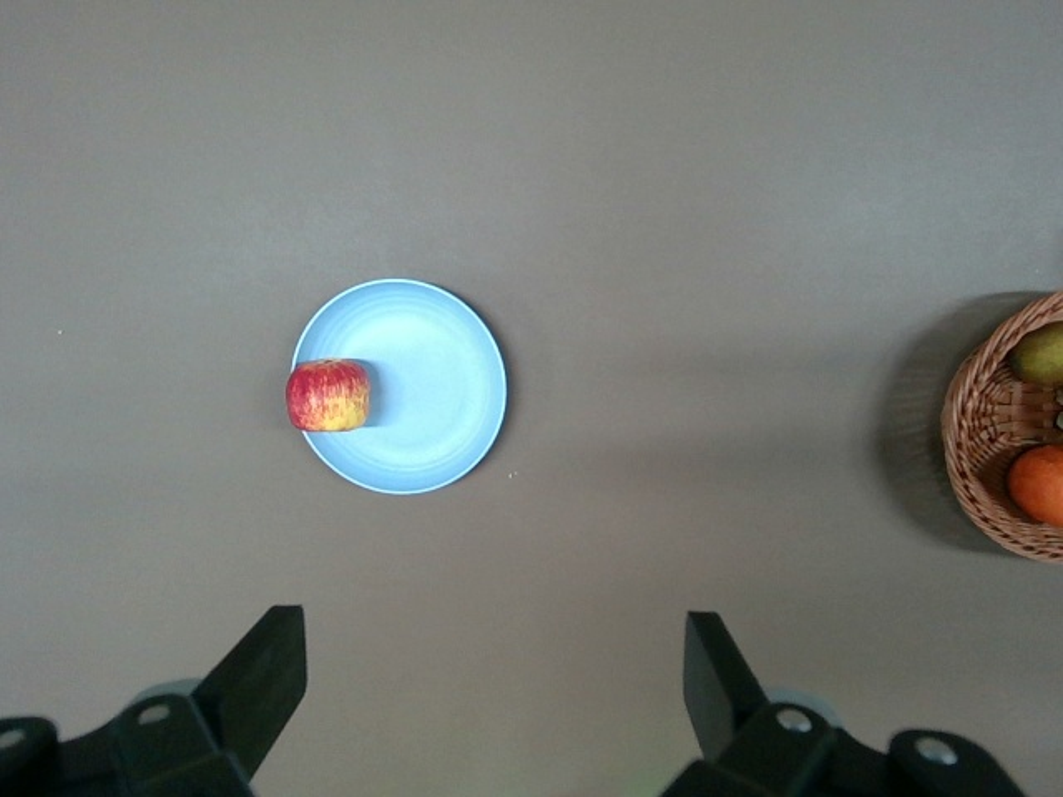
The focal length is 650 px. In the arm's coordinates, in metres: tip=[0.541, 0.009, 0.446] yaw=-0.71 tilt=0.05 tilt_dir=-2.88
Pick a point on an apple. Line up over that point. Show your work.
Apple: pixel (326, 391)
Where the gripper would land: (540, 408)
Gap right in the picture ≈ -0.180 m
Gap up in the picture ≈ 0.026 m
Picture right, in the arm's axes = (cos(yaw), sin(yaw)) = (cos(-0.71), sin(-0.71)) = (0.758, -0.652)
Picture up, in the arm's axes = (-sin(yaw), cos(yaw)) = (0.652, 0.758)
Move = gap right * picture right + gap up * picture up = -0.180 * (0.758, -0.652) + 0.026 * (0.652, 0.758) = (-0.119, 0.137) m
Target = tip + move = (0.541, 0.009) + (-0.119, 0.137) = (0.422, 0.146) m
Distance to move = sqrt((-0.119)^2 + 0.137^2) = 0.181 m
Lined up before the move (within 0.02 m)? 0.181 >= 0.02, so no
